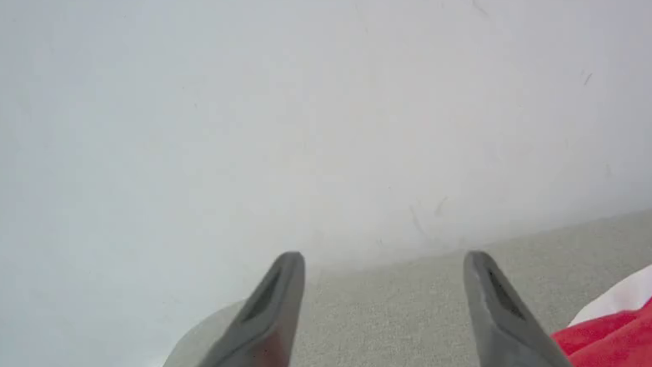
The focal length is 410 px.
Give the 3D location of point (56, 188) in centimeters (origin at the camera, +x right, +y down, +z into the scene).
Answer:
(-34.5, 0.7, 59.4)

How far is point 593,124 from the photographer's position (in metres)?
0.470

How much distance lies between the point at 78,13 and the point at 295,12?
0.232 m

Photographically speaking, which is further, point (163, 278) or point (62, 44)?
point (163, 278)

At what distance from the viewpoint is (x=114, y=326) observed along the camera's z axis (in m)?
0.705

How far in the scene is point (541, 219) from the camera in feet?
1.761

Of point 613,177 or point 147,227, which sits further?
point 147,227

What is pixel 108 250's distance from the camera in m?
0.633

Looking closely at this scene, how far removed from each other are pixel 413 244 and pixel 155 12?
41.8cm

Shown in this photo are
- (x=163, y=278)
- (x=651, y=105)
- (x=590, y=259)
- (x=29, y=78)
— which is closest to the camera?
(x=590, y=259)

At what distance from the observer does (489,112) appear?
481mm

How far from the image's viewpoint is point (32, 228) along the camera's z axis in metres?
0.626

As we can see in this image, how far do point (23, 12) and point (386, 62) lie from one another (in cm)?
39.3

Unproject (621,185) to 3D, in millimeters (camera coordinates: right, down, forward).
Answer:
(398, 1, 499)

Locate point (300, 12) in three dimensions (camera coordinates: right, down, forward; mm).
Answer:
(-26, -183, 463)

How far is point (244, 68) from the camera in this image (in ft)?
1.631

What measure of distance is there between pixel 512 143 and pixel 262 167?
0.320 m

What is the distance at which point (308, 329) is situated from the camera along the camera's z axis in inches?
15.85

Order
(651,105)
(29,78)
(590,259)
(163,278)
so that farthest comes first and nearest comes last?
(163,278) → (29,78) → (651,105) → (590,259)

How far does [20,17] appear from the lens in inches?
19.73

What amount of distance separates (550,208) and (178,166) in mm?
495

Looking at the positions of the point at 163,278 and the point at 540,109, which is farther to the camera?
the point at 163,278

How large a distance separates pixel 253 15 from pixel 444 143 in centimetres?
26.1
